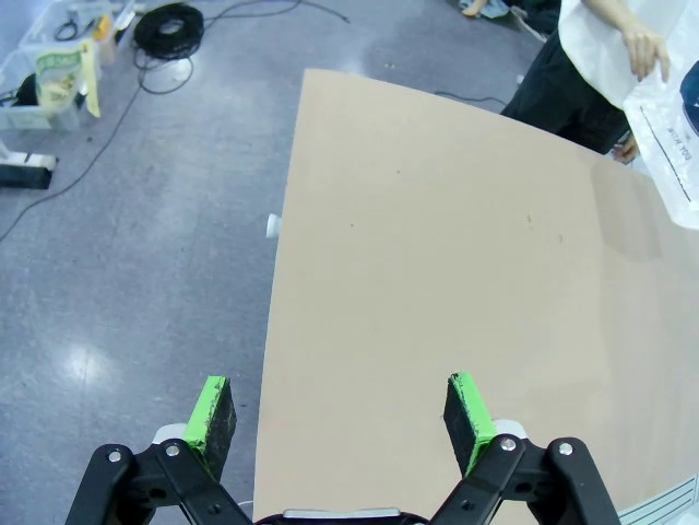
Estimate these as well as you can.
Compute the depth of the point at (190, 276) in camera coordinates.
roughly 4.3 feet
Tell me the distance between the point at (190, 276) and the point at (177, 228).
roughly 0.6 feet
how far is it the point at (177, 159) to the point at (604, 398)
roughly 5.1 feet
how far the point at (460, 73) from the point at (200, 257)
roughly 5.3 feet
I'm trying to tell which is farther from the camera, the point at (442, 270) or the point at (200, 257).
the point at (200, 257)
